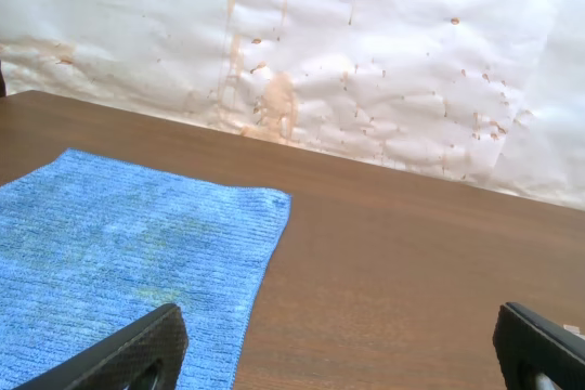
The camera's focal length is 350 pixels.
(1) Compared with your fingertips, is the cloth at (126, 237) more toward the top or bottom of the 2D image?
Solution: Top
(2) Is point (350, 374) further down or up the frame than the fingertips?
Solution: Down
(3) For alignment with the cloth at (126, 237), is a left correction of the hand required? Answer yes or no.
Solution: Yes
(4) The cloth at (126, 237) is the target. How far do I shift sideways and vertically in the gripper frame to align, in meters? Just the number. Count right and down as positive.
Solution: -0.216, 0.116
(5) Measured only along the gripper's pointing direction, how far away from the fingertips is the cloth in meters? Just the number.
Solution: 0.205
